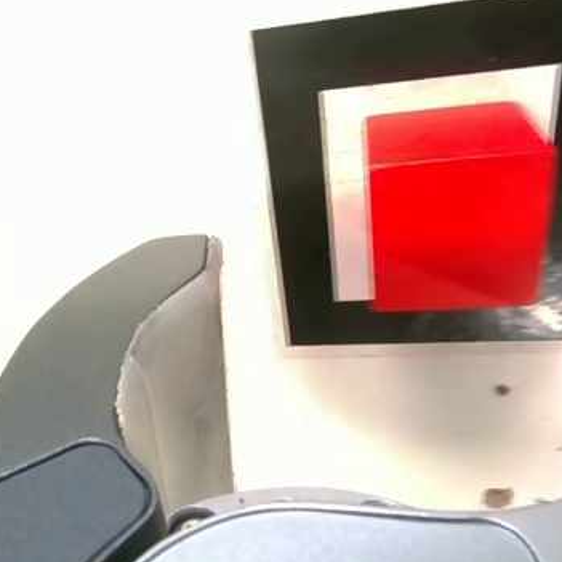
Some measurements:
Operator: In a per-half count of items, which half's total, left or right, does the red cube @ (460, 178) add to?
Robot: right
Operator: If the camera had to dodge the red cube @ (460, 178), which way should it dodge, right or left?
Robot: left
